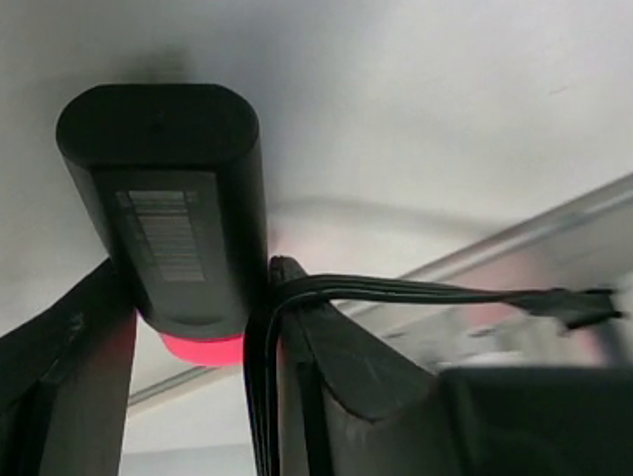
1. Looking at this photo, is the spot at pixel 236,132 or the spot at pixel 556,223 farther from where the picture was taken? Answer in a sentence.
Of the spot at pixel 236,132 and the spot at pixel 556,223, the camera is farther from the spot at pixel 556,223.
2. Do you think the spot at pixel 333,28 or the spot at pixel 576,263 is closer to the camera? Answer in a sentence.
Checking the spot at pixel 333,28 against the spot at pixel 576,263, the one with less depth is the spot at pixel 333,28.
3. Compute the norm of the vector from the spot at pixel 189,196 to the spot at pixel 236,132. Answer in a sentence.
The distance of the spot at pixel 189,196 from the spot at pixel 236,132 is about 0.4 inches.
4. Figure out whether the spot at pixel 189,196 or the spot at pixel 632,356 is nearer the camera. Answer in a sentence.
Checking the spot at pixel 632,356 against the spot at pixel 189,196, the one with less depth is the spot at pixel 189,196.
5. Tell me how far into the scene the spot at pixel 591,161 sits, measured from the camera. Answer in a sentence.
The spot at pixel 591,161 appears at a camera distance of 6.1 inches.
